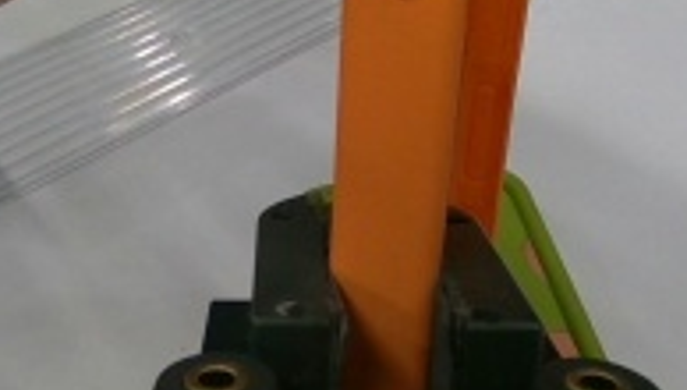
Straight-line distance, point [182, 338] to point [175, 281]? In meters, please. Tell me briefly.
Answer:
The real-world distance between point [182, 338] and point [175, 281] is approximately 0.023 m.
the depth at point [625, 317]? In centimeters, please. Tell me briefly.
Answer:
The z-distance from the camera to point [625, 317] is 21.7 cm.
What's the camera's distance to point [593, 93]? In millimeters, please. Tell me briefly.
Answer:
The distance between the lens and point [593, 93] is 293 mm.
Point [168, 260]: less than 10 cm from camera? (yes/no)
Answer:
no
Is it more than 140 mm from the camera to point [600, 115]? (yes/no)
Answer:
yes
